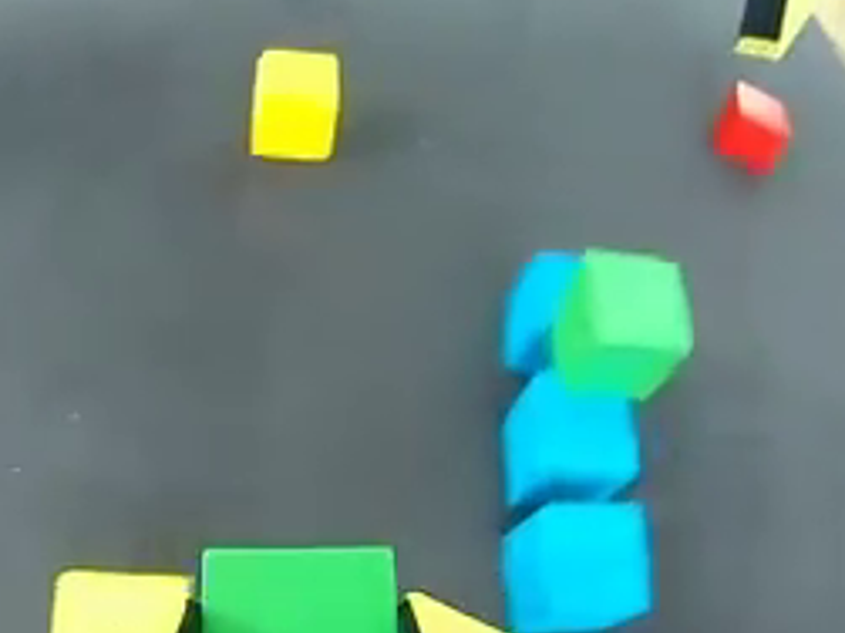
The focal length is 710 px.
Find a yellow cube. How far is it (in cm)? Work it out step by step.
Location: (297, 82)
Edge pixels: (254, 106), (338, 106)
Apparent span = 338 - 254 = 84 px
Real span: about 3.1 cm
Distance = focal length * real span / apparent span = 710 * 3.1 / 84 = 26.2 cm
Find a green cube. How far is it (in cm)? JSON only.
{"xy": [297, 624], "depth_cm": 9.9}
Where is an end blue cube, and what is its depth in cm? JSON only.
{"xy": [577, 557], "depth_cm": 16.9}
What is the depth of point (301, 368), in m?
0.225
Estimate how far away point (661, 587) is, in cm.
19.6
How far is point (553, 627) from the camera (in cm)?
17.2
